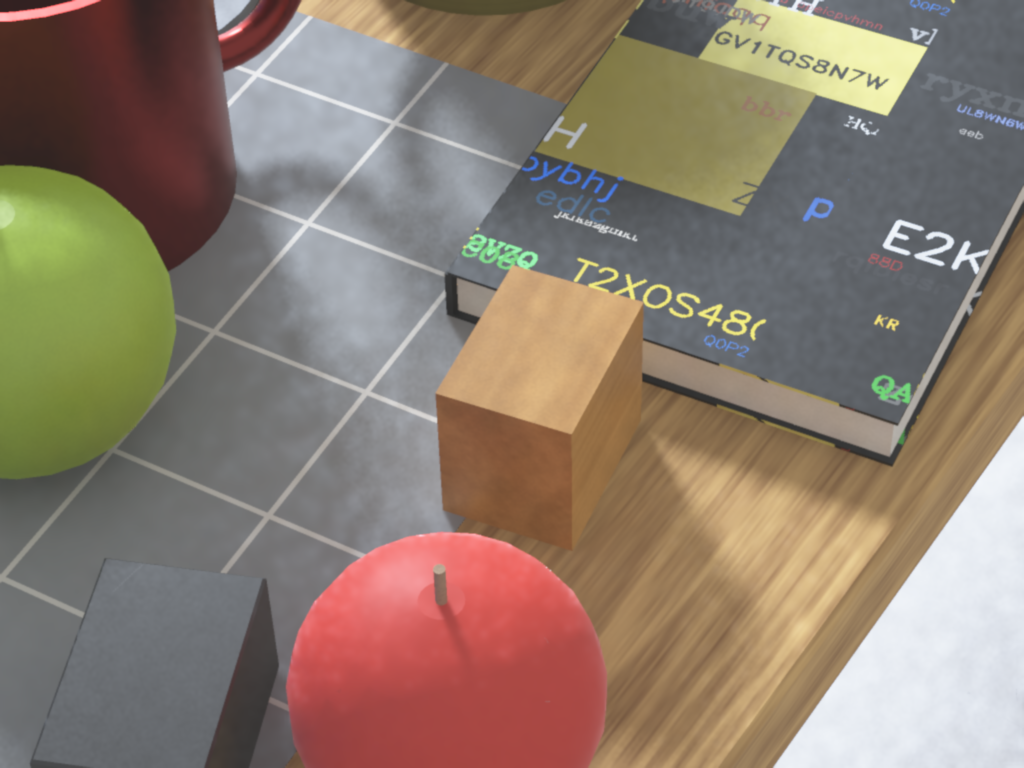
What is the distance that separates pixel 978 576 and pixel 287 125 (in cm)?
85.7

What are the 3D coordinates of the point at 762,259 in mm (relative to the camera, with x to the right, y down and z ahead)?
(63, -32, 646)

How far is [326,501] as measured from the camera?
24.21 inches

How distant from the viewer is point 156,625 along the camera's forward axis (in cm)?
54.8

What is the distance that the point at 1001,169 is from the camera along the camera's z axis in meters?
0.667

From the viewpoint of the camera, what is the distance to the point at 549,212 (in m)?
0.659

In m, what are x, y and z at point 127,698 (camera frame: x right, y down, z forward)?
(-0.081, 0.066, 0.535)

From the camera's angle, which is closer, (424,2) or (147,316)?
(147,316)

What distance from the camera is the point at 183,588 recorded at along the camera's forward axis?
21.86 inches

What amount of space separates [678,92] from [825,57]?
0.141 feet

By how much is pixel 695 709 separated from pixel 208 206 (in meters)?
0.197

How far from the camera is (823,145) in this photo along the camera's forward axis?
675 mm

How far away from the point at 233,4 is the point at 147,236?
151 millimetres

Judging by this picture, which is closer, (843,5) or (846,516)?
(846,516)

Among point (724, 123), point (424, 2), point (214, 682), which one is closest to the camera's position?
point (214, 682)

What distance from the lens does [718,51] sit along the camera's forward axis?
2.303ft

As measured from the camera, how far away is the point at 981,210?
0.657 meters
